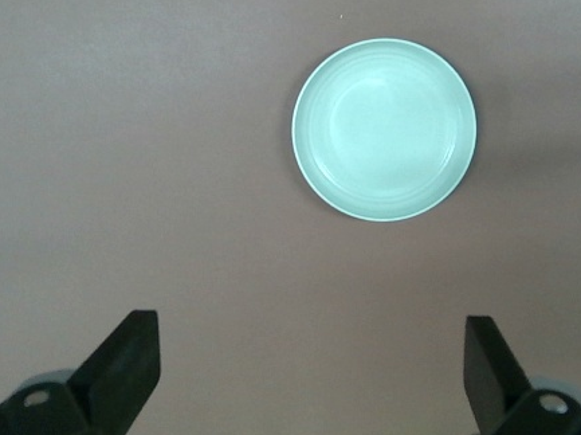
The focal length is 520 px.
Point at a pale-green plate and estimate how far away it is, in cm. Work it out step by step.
Location: (384, 114)
Edges: (293, 130), (475, 130)
Size in the image = 475 - 293 = 182 px
True size: about 18.4 cm
Depth = focal length * true size / size in the image = 520 * 18.4 / 182 = 52.6 cm
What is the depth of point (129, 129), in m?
0.546
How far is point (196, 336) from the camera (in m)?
0.579
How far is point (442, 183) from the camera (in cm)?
53.6
